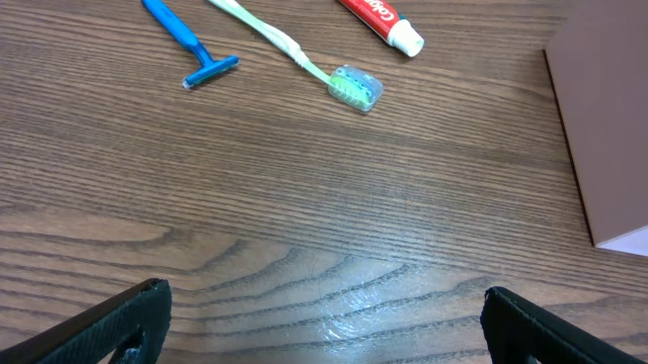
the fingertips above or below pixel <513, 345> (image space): above
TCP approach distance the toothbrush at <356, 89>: 16.3 centimeters
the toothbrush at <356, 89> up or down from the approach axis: up
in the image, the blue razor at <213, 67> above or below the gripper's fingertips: above
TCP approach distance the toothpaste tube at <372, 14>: 22.9 centimeters
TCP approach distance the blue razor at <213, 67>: 17.0 centimeters
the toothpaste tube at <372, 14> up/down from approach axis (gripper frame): up by 7.8 centimeters
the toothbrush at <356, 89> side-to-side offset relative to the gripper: right by 2.2 centimeters
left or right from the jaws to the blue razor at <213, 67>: left
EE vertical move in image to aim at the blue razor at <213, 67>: up
